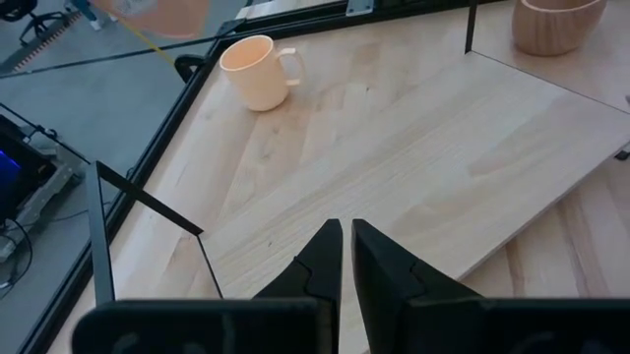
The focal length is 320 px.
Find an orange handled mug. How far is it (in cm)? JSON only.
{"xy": [258, 71], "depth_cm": 45.5}
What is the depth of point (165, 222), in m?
0.43
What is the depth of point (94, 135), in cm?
231.6
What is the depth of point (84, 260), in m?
0.41
